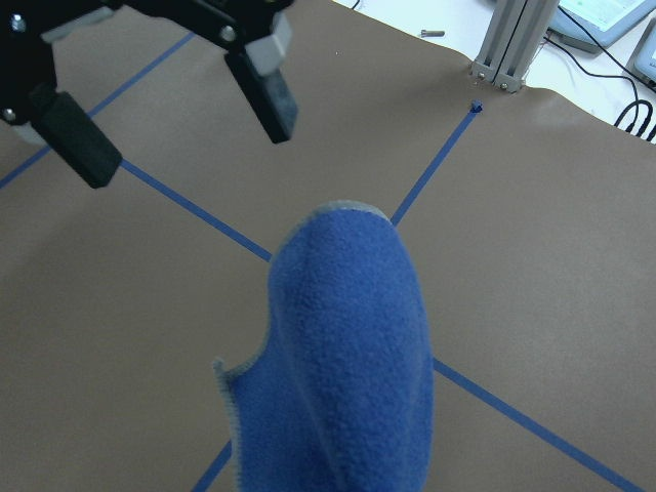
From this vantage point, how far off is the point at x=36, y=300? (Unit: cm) 47.8 cm
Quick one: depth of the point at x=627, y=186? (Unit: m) 0.559 m
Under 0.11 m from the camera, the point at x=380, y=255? No
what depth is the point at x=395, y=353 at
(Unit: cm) 16.9 cm
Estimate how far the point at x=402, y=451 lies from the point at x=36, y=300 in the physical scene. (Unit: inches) 17.9 in
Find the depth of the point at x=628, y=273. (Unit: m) 0.504 m
